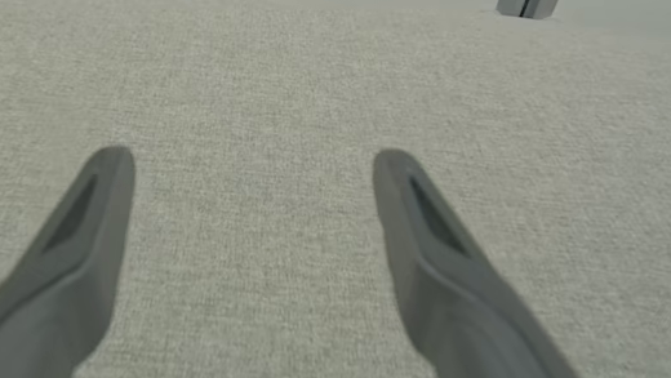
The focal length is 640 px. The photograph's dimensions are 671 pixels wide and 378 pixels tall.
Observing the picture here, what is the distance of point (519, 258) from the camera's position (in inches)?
8.84

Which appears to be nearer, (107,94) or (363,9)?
(107,94)

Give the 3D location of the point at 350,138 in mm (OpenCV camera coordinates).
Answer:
(6, -21, 262)

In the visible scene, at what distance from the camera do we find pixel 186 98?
0.269 meters

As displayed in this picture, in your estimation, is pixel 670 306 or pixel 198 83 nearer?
pixel 670 306

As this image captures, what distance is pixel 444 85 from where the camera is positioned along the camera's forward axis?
310mm

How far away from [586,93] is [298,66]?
0.144 m

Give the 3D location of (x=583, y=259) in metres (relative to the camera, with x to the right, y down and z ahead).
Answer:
(0.086, 0.024, 0.230)

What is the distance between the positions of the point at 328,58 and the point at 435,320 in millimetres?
250

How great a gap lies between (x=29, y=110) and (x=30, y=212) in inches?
2.43

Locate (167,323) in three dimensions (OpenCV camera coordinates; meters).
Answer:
(-0.049, 0.039, 0.184)

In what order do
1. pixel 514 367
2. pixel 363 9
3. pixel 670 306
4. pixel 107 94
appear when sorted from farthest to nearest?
pixel 363 9, pixel 107 94, pixel 670 306, pixel 514 367

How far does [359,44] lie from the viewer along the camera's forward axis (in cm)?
33.8

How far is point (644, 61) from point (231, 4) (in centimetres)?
24.1

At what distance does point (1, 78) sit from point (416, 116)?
18.4cm

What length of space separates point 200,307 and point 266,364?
2.6 cm

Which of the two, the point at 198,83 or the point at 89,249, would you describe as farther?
the point at 198,83

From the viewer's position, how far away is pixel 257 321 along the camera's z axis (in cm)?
19.0

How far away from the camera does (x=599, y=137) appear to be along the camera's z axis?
292 millimetres

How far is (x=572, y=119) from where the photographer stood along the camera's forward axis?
0.982ft

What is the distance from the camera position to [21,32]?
0.299m

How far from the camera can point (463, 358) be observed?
0.244 ft

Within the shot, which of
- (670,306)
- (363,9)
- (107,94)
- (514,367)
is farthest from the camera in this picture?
(363,9)
